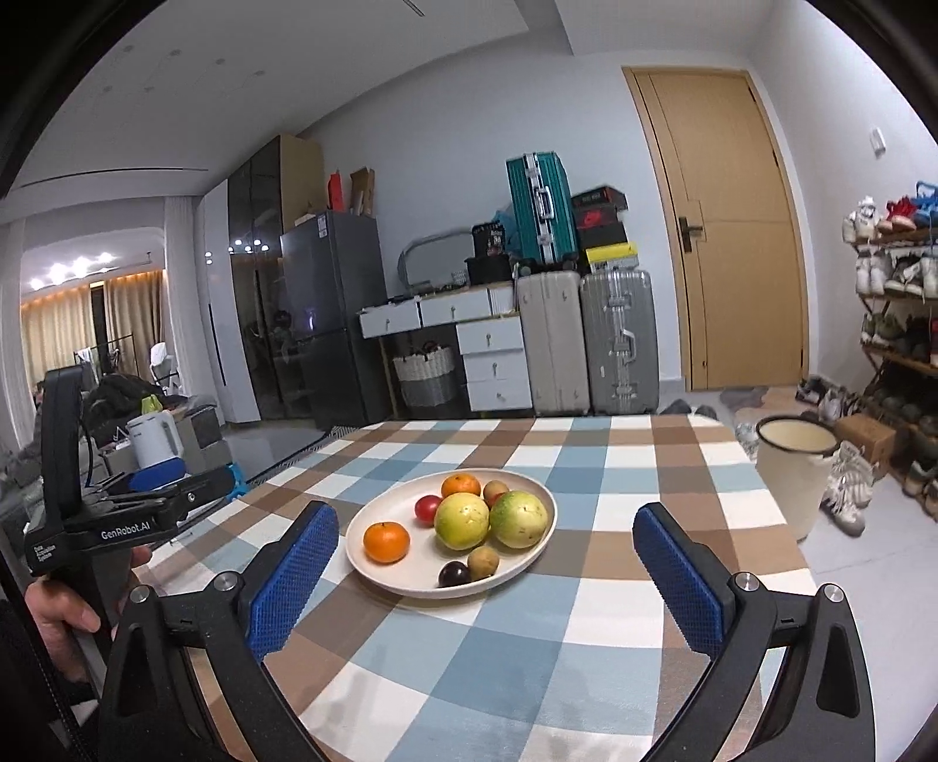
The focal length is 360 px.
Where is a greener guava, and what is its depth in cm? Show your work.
Position in the image: (518, 519)
Edges: (489, 520), (551, 520)
Size in the image = 551 - 489 = 62 px
Actual size ≈ 5.2 cm
Distance from the camera = focal length * actual size / size in the image = 360 * 5.2 / 62 = 30.2 cm
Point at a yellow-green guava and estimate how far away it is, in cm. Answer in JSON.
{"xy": [460, 521], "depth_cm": 28.7}
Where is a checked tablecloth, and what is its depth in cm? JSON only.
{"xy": [528, 655], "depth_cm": 18.9}
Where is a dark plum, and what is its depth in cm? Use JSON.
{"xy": [454, 573], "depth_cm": 24.6}
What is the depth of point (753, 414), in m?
1.498
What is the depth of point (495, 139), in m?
1.897
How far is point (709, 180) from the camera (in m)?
1.569
